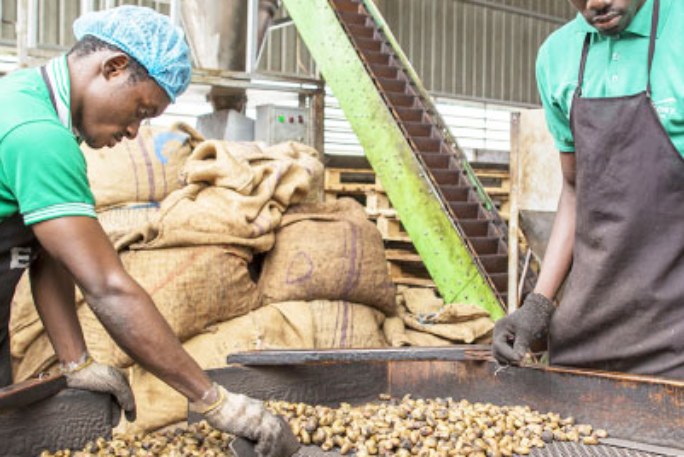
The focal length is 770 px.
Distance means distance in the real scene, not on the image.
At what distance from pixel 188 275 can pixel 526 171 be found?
1904 mm

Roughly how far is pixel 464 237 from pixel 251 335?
131 centimetres

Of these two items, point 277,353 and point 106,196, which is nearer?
point 277,353

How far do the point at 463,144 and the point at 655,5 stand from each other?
36.9 feet

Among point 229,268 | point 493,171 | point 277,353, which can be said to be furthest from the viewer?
point 493,171

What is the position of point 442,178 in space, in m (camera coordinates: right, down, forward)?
(0.56, -0.28, 4.28)

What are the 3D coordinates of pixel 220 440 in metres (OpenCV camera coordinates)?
(-0.26, 0.47, 1.72)

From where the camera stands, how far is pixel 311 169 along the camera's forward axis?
3816mm

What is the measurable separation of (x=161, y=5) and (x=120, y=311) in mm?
8942

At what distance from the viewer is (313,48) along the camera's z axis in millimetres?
5167

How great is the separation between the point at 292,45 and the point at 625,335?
10.0m

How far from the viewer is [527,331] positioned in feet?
5.87

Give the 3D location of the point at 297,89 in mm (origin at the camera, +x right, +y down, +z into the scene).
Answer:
(-321, -1037, 5850)

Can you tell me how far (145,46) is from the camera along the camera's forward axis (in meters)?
1.72

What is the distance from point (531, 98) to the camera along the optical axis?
43.0 feet

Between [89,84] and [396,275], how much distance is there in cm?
378

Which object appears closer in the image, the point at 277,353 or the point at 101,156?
the point at 277,353

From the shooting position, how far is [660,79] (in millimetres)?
1570

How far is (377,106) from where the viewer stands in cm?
446

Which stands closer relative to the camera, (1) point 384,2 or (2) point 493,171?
(2) point 493,171

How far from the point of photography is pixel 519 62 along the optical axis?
1308 cm

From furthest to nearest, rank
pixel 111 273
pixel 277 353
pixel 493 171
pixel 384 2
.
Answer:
1. pixel 384 2
2. pixel 493 171
3. pixel 277 353
4. pixel 111 273

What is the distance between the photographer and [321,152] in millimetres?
5790
